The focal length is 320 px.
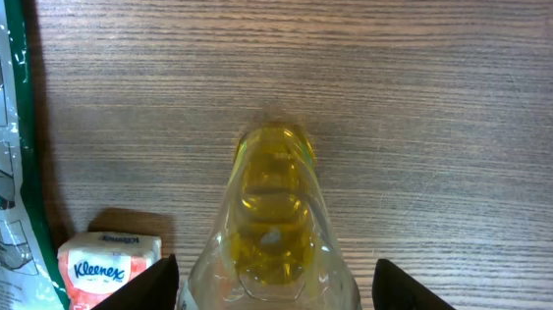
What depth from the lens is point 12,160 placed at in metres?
0.174

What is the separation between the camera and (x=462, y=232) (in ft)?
0.673

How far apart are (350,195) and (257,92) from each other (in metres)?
0.084

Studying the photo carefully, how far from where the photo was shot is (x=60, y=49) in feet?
0.562

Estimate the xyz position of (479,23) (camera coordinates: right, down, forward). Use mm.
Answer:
(106, -69, 165)

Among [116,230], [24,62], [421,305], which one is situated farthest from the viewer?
[116,230]

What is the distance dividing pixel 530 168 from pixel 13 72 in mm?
296

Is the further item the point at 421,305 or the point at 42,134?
the point at 42,134

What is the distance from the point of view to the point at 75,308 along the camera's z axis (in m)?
0.191

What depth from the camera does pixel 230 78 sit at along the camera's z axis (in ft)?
0.576

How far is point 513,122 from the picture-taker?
18.2cm

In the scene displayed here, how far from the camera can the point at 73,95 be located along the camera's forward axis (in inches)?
7.05

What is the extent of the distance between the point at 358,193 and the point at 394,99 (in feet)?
0.197

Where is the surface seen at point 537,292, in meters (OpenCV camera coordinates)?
(0.183, 0.097, 0.221)

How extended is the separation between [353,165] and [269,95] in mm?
65

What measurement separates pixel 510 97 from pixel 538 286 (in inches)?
5.53

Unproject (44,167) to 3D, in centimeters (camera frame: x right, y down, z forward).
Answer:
(-14.2, 0.8, 19.3)

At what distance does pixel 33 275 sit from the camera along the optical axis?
0.642 feet

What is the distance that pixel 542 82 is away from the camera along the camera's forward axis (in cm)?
17.5

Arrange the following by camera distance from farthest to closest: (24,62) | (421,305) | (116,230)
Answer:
(116,230) → (24,62) → (421,305)

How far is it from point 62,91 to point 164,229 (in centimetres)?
10.1

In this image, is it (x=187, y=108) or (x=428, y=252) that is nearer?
(x=187, y=108)

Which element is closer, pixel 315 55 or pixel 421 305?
pixel 421 305
